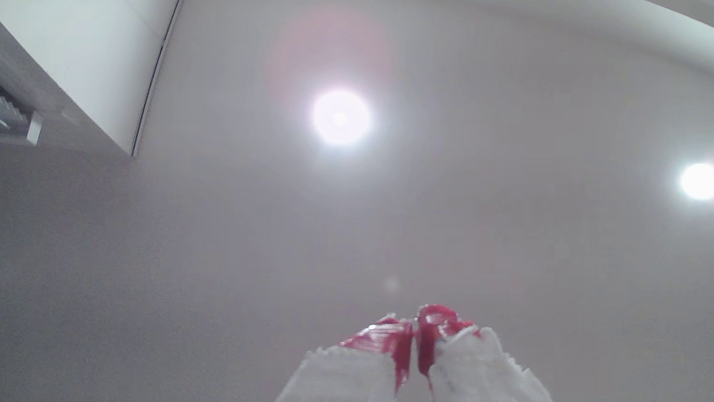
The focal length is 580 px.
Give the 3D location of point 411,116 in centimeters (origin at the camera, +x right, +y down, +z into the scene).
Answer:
(10.5, -16.5, 111.8)

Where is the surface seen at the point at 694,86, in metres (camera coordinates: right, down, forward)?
(0.825, -0.286, 1.160)

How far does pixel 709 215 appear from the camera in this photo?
1090 millimetres

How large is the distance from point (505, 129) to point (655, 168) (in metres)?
0.36

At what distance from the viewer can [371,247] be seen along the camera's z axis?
106.2 cm

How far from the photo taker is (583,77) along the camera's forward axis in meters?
1.15

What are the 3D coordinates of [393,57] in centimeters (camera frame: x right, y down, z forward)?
(7.4, -29.3, 114.7)

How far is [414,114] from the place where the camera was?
3.674ft

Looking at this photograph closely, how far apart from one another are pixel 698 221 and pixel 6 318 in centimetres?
156.1

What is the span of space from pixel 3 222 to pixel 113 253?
0.32 metres

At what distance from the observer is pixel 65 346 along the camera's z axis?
3.303ft

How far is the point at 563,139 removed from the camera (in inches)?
43.95

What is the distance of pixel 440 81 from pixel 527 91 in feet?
0.61

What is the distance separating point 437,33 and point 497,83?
165 mm

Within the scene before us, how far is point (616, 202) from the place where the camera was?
1.09m

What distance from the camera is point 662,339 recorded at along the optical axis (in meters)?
1.03

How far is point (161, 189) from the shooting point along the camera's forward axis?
1.08 metres

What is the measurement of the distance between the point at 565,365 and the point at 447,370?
1.04m
